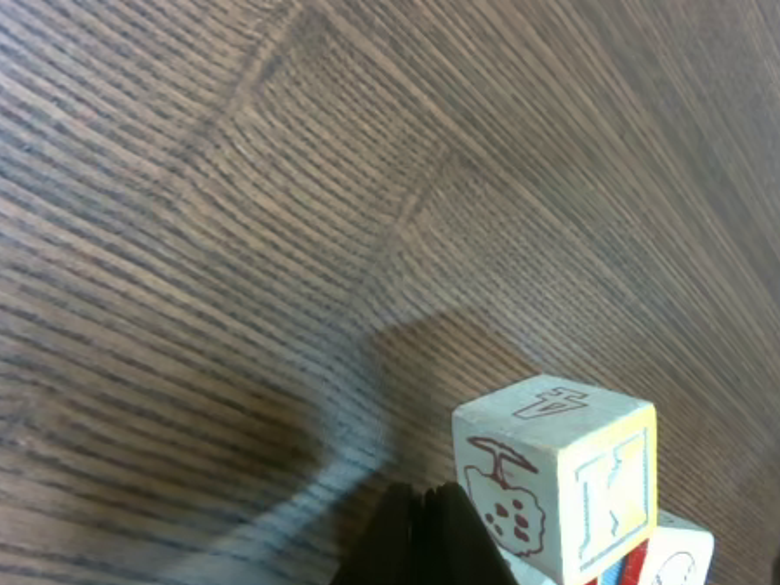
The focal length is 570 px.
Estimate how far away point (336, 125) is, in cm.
9.9
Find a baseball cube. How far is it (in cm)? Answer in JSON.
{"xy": [556, 434], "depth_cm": 10.2}
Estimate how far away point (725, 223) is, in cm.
18.2
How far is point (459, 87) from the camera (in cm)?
11.4
